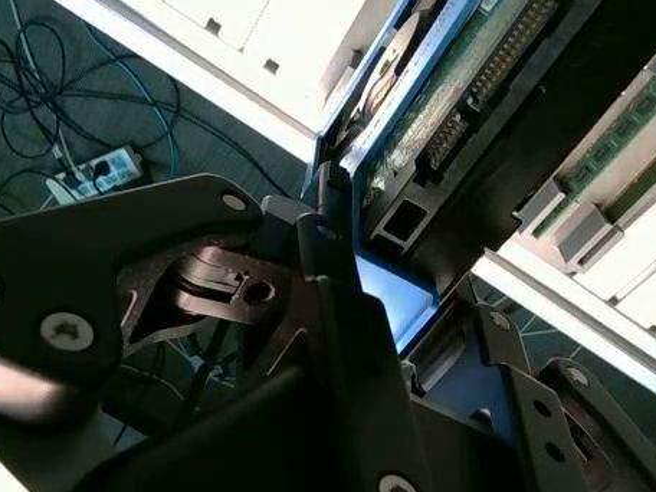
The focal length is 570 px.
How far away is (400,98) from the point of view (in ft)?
0.510

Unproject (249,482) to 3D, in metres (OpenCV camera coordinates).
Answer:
(-0.009, 0.028, 0.066)

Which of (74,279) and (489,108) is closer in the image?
(74,279)

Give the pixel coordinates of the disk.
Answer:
(389, 299)

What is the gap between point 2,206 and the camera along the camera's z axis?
1.396 meters

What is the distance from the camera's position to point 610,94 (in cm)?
11.4

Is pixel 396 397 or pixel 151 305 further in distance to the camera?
pixel 151 305

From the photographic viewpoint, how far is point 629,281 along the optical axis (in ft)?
1.270

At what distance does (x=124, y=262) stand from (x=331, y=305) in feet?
0.108

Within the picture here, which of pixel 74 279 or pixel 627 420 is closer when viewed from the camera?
pixel 74 279

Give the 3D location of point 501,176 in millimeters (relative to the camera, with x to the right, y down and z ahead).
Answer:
(38, -15, 125)

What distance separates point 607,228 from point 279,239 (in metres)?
0.281

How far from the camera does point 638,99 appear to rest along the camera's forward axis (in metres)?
0.318

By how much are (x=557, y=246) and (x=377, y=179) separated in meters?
0.257

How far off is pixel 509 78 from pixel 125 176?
130.0 centimetres

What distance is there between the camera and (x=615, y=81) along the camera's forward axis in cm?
11.3

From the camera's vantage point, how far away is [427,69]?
148 mm

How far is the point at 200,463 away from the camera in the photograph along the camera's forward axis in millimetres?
65
